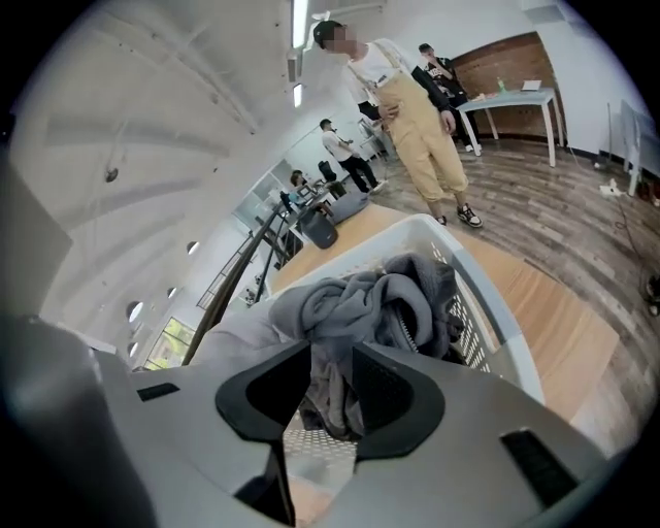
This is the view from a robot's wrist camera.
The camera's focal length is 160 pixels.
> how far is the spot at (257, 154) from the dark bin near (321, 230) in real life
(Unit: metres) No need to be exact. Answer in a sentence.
I get 5.9 meters.
